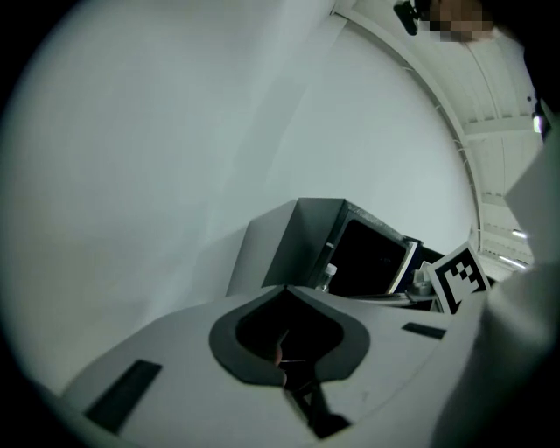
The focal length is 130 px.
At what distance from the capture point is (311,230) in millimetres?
376

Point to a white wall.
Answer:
(176, 175)

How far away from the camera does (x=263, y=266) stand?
2.167 feet

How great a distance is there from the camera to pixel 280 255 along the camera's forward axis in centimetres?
56.4

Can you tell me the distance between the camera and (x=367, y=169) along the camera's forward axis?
2.157ft

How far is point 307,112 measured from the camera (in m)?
0.55

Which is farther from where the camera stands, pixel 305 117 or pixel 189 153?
pixel 305 117

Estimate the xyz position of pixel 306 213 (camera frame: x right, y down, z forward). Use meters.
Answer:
(0.084, -0.023, 0.460)

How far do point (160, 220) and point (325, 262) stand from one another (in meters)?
0.62

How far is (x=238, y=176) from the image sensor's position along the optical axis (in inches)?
19.39

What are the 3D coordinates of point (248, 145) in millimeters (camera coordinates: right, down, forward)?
(-134, -298, 477)

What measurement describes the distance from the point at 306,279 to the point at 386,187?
2.609 feet

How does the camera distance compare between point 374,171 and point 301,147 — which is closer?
point 301,147

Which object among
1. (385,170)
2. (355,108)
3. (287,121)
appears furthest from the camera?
(385,170)

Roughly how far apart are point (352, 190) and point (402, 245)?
39.7cm

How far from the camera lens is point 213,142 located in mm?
396

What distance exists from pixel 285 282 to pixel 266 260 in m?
0.26

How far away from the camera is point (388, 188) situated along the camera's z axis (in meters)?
0.70
